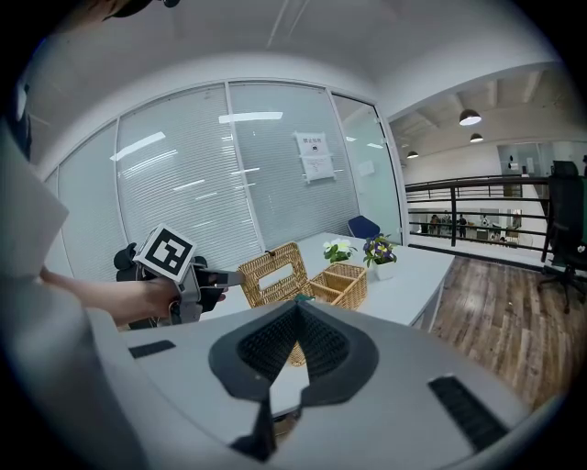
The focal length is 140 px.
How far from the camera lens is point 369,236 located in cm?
119.3

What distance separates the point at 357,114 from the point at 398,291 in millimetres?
2186

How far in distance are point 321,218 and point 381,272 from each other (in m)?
0.928

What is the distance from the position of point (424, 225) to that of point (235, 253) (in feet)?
11.079

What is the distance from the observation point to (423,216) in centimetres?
223.6

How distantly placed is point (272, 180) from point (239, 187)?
27.4 centimetres

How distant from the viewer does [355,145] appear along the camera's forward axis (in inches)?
56.56

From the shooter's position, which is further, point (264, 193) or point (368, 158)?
point (368, 158)

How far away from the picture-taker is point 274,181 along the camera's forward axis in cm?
110.1

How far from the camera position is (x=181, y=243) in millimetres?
169

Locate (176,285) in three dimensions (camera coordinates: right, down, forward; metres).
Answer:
(-0.166, 0.071, 0.151)

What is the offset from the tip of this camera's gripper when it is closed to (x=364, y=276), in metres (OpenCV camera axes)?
(0.200, 0.068, 0.255)

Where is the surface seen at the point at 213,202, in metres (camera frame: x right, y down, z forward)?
(-0.623, -0.239, 0.937)

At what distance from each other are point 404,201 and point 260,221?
2.135 metres

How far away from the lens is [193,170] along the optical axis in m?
0.856

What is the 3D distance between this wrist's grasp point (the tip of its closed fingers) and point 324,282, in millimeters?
355

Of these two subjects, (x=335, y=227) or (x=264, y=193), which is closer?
(x=264, y=193)

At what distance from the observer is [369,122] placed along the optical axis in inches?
60.83

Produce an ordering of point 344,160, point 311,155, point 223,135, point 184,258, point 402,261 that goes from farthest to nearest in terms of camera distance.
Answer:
point 344,160 > point 311,155 > point 223,135 > point 402,261 > point 184,258

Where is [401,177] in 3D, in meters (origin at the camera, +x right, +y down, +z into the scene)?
(1.597, -0.862, 1.733)

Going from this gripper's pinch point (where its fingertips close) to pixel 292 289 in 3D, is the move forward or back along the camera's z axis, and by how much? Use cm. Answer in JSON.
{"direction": "forward", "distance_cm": 24.1}

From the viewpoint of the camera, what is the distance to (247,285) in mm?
285

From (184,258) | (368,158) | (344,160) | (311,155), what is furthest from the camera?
(368,158)

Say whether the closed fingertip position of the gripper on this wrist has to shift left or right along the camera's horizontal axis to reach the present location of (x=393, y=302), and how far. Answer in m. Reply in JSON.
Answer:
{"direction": "right", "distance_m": 0.275}

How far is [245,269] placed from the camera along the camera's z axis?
0.291 meters

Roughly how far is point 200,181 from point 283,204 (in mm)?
685
